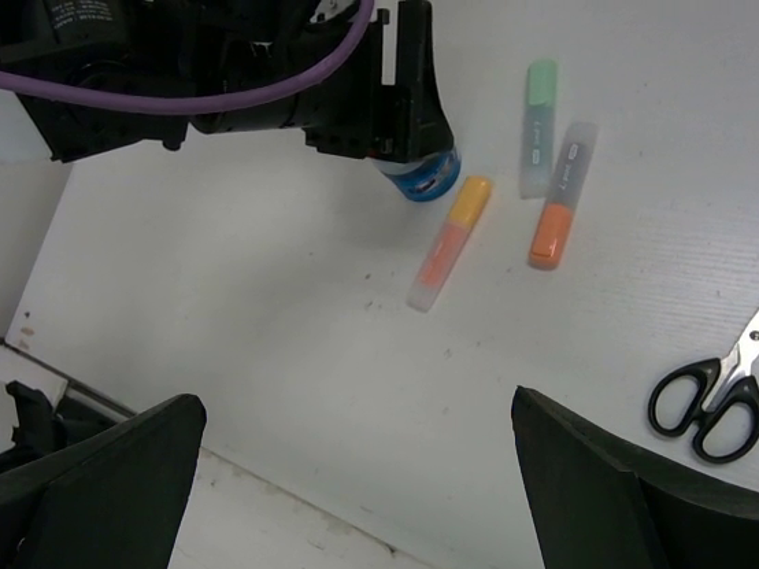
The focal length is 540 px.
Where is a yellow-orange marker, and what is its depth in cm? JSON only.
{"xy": [474, 195], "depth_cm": 44.7}
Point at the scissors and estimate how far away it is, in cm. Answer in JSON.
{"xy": [726, 384], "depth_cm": 34.7}
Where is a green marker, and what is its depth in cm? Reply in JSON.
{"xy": [539, 129], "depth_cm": 44.1}
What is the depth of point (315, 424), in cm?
48.4
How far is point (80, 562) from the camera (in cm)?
8.8
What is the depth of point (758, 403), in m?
0.337
